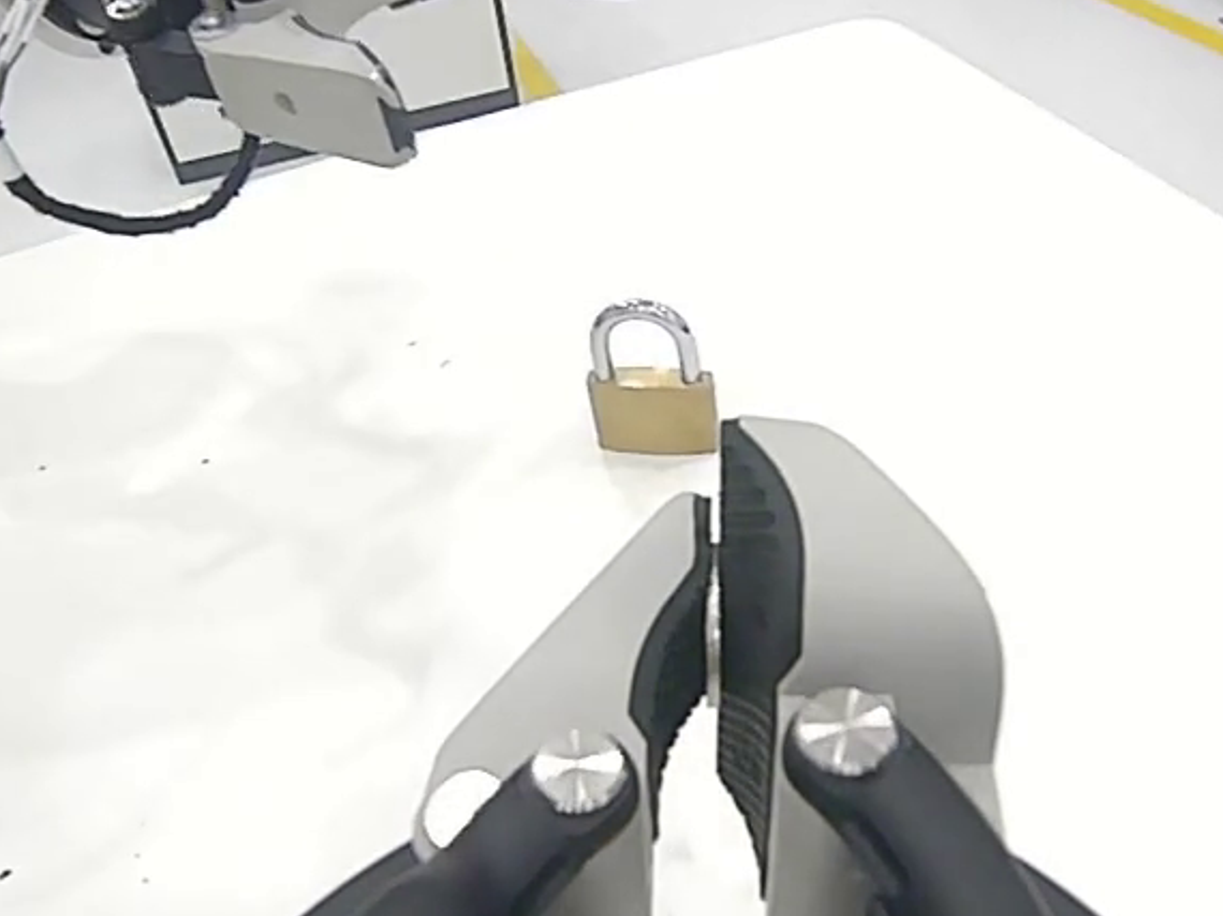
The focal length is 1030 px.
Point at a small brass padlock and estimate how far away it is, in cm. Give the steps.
Position in the image: (651, 393)
Edges: (586, 377), (713, 377)
Apparent size = 713 - 586 = 127 px
Physical size ≈ 4.5 cm
Distance from the camera = focal length * physical size / apparent size = 1030 * 4.5 / 127 = 36.5 cm
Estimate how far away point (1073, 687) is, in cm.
28.5
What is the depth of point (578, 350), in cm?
42.9
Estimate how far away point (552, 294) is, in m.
0.463
